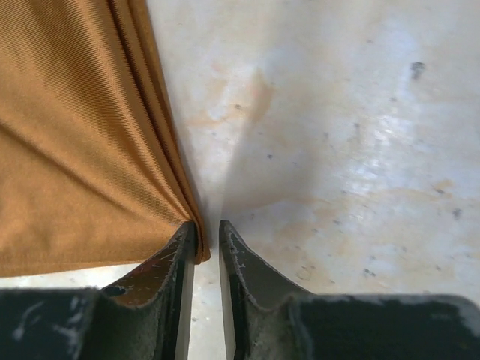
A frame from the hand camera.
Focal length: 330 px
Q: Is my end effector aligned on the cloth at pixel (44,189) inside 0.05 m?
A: No.
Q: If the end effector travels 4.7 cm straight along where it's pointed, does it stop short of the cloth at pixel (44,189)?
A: No.
